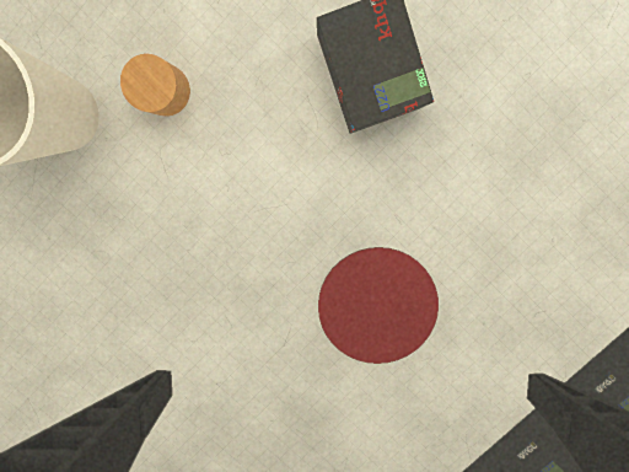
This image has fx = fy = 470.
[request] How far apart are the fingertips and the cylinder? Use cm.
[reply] 25.5 cm.
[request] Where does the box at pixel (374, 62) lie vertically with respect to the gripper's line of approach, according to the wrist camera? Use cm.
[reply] Up by 12.9 cm.
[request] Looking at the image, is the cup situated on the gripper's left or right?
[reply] Left.
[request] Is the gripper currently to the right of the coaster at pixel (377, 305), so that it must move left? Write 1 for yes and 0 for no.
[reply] 0
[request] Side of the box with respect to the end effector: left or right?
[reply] Right.
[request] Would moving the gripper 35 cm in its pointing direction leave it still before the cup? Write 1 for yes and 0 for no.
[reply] 0
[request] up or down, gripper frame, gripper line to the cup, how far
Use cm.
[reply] Up by 9.5 cm.
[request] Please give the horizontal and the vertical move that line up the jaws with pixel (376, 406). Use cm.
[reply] Right by 3.9 cm and down by 13.6 cm.
